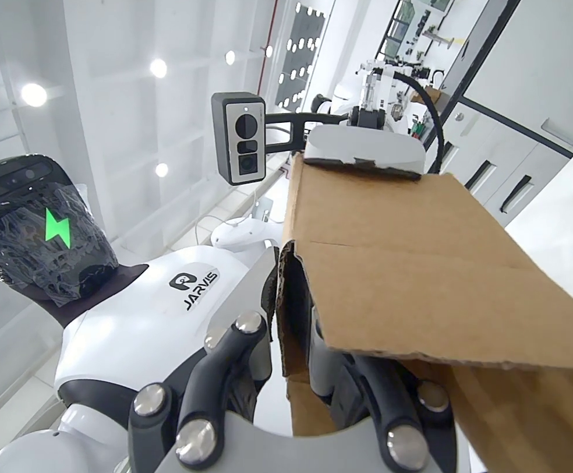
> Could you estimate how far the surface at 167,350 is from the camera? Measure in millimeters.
334
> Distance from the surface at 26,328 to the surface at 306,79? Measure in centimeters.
720.9
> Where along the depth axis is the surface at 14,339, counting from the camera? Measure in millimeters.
3840
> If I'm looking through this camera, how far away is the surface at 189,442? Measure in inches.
2.3
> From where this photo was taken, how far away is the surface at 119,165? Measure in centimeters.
453.6
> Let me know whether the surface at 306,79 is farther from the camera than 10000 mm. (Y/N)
N.
